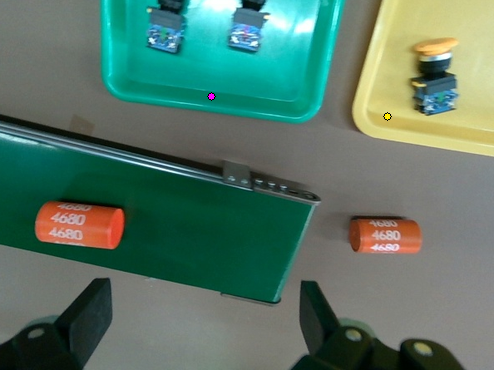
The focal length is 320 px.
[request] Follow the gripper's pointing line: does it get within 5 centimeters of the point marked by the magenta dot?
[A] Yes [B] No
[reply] [B]
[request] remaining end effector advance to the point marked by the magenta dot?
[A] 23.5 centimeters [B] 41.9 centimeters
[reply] [A]
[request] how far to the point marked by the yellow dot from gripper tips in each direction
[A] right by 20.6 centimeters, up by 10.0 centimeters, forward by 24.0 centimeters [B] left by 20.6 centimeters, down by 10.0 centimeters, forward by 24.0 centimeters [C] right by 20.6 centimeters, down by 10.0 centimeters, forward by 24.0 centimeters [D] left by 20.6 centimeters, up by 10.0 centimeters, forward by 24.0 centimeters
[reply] [A]
